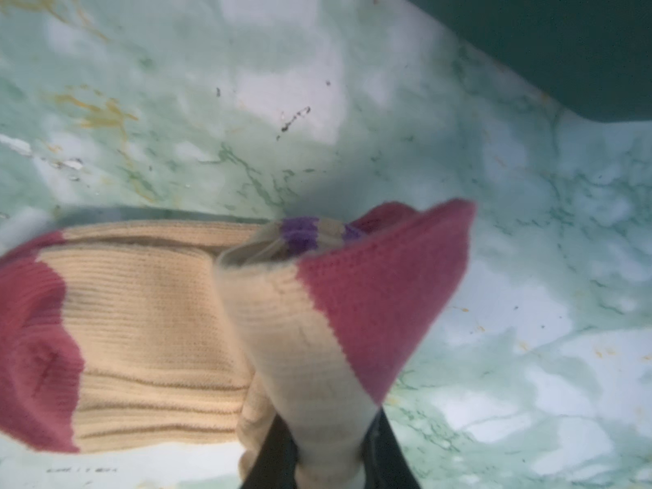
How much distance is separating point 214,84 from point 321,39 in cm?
3.8

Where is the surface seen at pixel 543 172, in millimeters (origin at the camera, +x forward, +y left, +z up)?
(108, -86, 27)

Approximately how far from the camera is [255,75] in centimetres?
8.8

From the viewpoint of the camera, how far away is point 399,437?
2.84 inches

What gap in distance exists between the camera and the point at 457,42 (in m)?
0.092

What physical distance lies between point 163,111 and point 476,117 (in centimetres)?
10.9

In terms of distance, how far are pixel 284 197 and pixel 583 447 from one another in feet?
0.660

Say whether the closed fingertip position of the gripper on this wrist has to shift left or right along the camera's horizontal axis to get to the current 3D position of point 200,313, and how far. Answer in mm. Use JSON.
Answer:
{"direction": "left", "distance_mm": 42}

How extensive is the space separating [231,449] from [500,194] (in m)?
0.118

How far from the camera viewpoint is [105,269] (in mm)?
89

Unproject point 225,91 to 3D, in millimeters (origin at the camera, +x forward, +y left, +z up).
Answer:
(88, 33, 47)

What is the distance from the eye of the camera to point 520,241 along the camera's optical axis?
0.114 metres

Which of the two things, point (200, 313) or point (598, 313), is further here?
point (598, 313)

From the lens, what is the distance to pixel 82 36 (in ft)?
0.264

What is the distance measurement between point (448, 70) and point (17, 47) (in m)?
0.136

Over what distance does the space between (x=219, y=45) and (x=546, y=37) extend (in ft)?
0.308

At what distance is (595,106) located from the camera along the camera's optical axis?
91 millimetres

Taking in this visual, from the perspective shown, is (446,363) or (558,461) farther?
(558,461)

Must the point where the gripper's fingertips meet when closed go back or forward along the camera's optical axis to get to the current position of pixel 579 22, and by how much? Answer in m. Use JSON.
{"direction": "back", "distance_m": 0.032}

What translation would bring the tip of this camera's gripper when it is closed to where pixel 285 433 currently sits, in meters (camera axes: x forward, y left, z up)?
(-0.030, 0.008, 0.006)

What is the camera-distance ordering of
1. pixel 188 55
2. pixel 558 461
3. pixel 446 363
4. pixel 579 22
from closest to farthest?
pixel 579 22
pixel 188 55
pixel 446 363
pixel 558 461

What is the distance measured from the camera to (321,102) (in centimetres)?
9.3

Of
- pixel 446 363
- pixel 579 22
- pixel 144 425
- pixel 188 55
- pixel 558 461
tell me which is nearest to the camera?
pixel 579 22

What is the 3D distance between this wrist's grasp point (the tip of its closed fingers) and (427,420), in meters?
0.070

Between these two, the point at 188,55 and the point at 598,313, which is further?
the point at 598,313

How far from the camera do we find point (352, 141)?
9.7 cm

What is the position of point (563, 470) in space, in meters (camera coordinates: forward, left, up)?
(0.153, -0.130, -0.116)
